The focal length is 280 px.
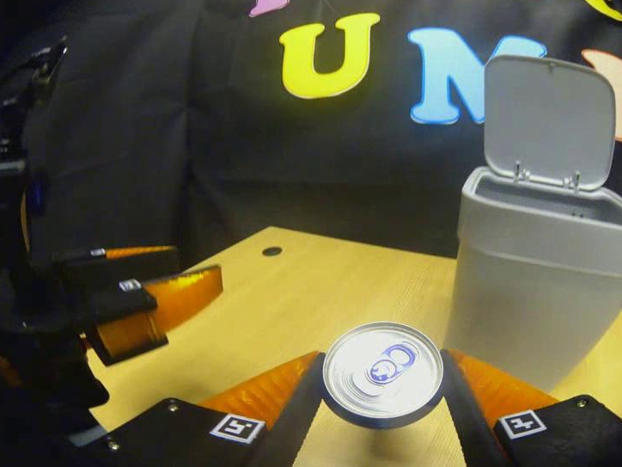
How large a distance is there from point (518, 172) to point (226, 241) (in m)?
0.882

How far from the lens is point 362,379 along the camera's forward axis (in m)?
0.119

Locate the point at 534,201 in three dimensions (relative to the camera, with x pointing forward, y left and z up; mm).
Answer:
(274, -296, 52)

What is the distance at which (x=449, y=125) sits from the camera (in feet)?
1.654

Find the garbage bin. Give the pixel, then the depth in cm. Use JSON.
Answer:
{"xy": [544, 274], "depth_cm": 15.5}

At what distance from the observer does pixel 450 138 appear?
51.5 cm

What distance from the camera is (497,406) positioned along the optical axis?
0.066 meters

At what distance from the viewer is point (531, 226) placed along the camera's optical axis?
0.151 m

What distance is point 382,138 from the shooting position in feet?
1.948

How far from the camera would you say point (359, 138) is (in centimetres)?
62.2

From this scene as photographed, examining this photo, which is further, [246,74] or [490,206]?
[246,74]

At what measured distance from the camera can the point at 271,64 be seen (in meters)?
0.642

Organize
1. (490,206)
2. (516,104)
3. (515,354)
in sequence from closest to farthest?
(490,206) < (515,354) < (516,104)

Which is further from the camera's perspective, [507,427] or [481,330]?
[481,330]

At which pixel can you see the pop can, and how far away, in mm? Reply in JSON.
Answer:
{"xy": [382, 371], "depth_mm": 119}

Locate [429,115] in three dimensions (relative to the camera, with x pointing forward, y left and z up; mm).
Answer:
(517, -249, 305)

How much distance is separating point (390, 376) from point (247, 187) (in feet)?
2.655

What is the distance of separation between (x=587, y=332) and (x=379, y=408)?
0.772 feet

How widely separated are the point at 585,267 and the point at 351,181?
58.7 cm
